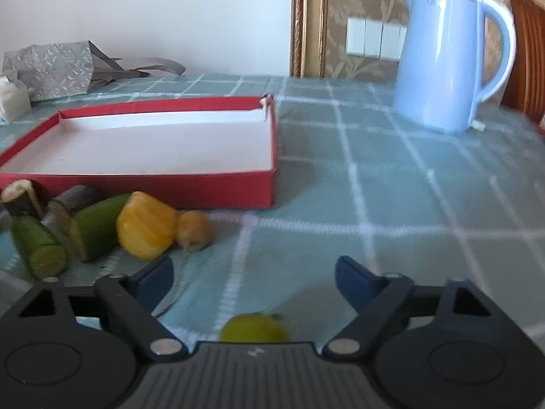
Input: The yellow chunk at column 147, row 222: how wide? Tell me briefly.
Output: About 4.0 centimeters, judging by the image.
Input: How far is the green fruit at column 247, row 327 from where the picture was taken? Answer in a sentence.
Output: The depth is 12.8 centimeters.
Input: Looking at this photo, what's the depth of the red box at column 208, row 152? Answer in a sentence.
Output: It's 32.6 centimeters away.
